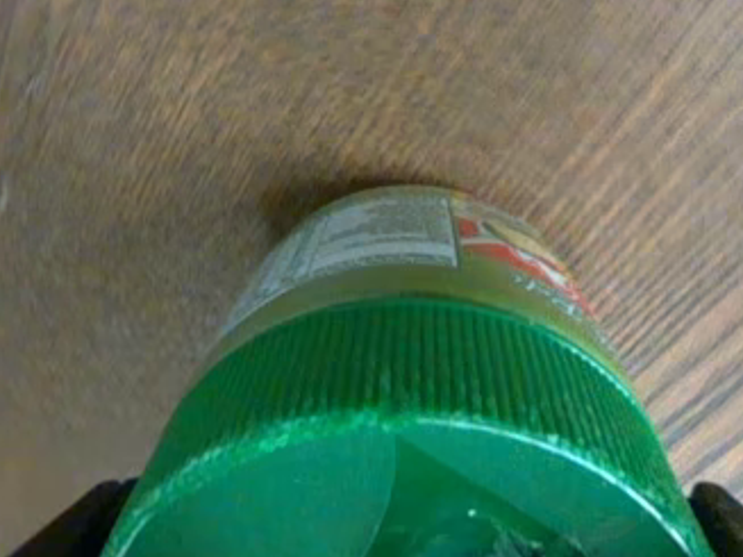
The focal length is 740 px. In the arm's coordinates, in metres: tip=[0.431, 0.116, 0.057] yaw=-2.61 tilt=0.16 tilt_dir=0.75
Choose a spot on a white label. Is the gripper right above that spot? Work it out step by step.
White label: pixel (391, 228)
Spot straight below the gripper: (443, 292)
Offset right in the image: about -0.005 m
Offset up in the image: about 0.029 m
Image right, in the arm's axes = (cos(yaw), sin(yaw)) = (cos(-2.61), sin(-2.61)) = (-0.862, -0.507)
Image up, in the arm's axes = (-sin(yaw), cos(yaw)) = (0.507, -0.862)
Move = offset right * image right + offset up * image up = -0.005 * (-0.862, -0.507) + 0.029 * (0.507, -0.862) = (0.019, -0.022) m
Goal = tip + move = (0.431, 0.116) + (0.019, -0.022) = (0.450, 0.094) m
Length of the move = sqrt(0.019^2 + (-0.022)^2) = 0.029 m
Lined up (within 0.02 m)? 0.029 >= 0.02, so no
